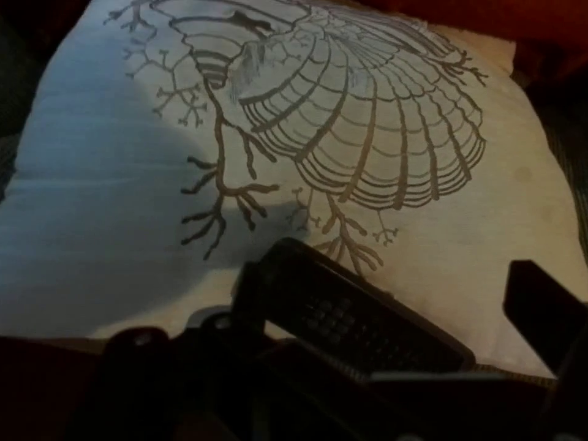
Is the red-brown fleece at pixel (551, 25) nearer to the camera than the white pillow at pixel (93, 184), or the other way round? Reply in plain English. In this photo, of the white pillow at pixel (93, 184) and the red-brown fleece at pixel (551, 25), the one closer to the camera is the white pillow.
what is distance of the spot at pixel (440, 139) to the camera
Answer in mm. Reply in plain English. In this image, the depth of the spot at pixel (440, 139) is roughly 309 mm.
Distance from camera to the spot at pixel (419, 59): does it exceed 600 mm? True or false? False.
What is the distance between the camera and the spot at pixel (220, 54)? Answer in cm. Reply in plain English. The distance from the camera to the spot at pixel (220, 54) is 29.9 cm.
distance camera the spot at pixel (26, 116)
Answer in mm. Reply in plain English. Along the camera's viewing axis, the spot at pixel (26, 116) is 454 mm out.
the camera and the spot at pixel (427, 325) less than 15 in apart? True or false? True.
